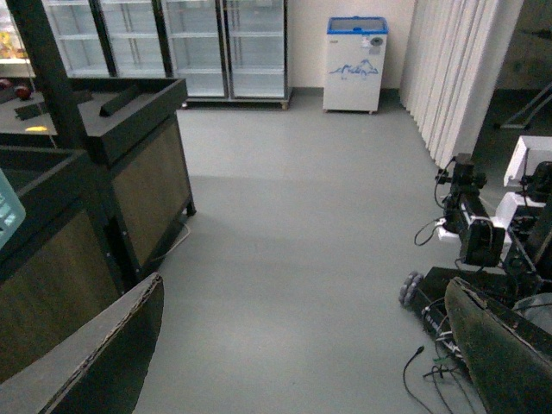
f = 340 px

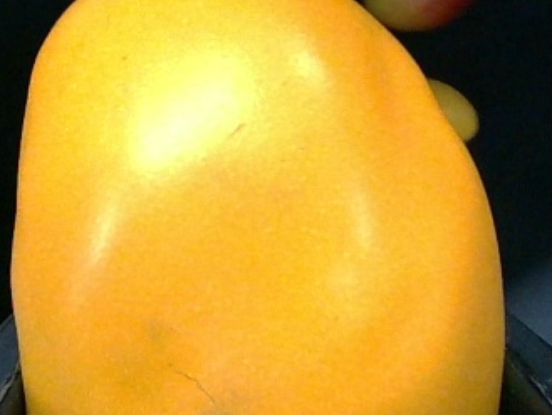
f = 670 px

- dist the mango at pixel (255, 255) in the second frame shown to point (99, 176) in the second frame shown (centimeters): 1.7
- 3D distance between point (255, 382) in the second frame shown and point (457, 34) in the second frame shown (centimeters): 49.6
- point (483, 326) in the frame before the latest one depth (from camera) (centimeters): 8.4
